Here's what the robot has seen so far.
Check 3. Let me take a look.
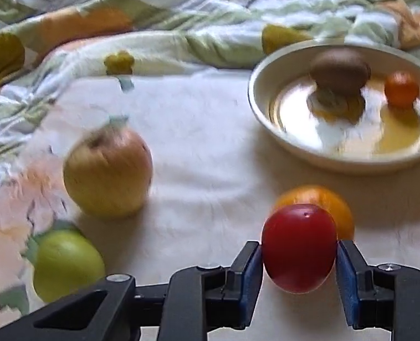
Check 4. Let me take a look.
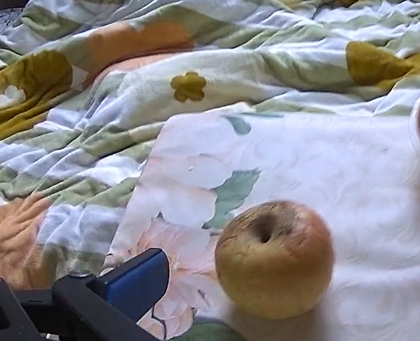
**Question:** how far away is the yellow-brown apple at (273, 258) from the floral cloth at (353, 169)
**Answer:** 5.7 inches

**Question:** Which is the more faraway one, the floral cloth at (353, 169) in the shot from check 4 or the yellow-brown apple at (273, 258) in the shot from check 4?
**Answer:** the floral cloth

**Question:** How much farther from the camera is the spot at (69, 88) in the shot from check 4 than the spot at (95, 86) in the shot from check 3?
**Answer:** 15.7 inches

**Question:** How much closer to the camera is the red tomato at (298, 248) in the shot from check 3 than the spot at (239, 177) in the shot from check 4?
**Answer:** 7.9 inches

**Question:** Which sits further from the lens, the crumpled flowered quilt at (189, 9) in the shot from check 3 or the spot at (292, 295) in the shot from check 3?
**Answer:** the crumpled flowered quilt at (189, 9) in the shot from check 3

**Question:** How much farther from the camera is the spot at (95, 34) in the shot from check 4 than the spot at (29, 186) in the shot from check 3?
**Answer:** 19.3 inches

